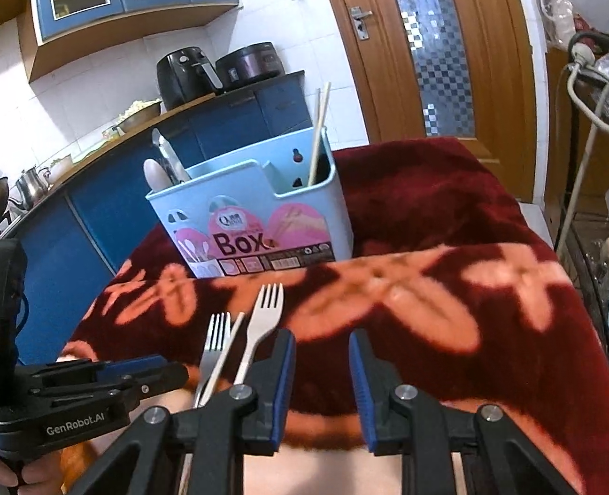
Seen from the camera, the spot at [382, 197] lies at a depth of 329 mm.
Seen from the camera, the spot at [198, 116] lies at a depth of 867 mm.
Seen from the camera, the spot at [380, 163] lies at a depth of 417 mm.
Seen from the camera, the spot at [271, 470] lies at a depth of 125 mm.
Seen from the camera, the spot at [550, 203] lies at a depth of 923 mm.
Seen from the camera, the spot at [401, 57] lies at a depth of 1066 mm.
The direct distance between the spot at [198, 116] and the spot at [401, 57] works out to 927 mm.
